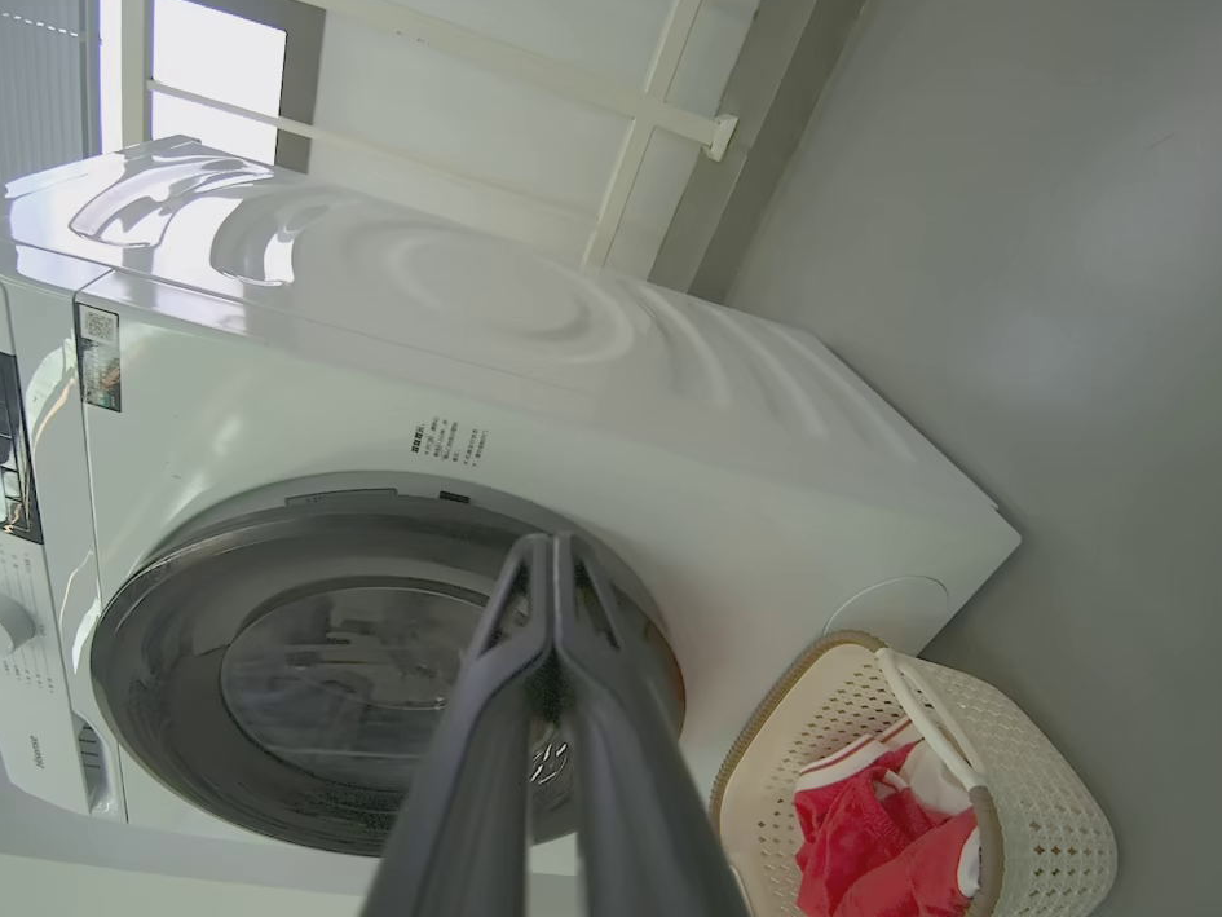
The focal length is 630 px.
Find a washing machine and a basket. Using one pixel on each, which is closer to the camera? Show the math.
Washing machine: at (270, 391), depth ≈ 39.1 cm
Basket: at (851, 686), depth ≈ 52.1 cm
Comparison: 39.1 < 52.1
Closer to the camera: washing machine
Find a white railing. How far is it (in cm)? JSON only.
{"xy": [639, 104], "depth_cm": 106.0}
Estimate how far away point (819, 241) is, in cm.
93.7
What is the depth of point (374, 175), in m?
1.183
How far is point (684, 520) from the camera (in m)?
0.451
